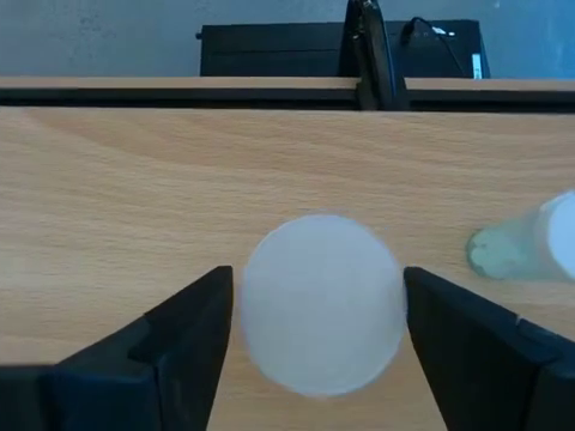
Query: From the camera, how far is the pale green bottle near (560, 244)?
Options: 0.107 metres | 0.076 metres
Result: 0.107 metres
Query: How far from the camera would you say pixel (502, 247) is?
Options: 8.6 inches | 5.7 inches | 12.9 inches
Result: 5.7 inches
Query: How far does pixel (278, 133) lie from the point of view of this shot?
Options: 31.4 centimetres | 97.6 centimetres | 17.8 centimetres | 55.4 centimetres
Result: 17.8 centimetres
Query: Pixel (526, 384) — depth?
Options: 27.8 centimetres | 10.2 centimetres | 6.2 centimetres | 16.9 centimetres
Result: 6.2 centimetres
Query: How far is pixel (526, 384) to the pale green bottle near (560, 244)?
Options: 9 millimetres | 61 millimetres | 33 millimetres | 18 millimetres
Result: 61 millimetres
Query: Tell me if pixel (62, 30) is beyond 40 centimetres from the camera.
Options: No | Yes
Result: Yes
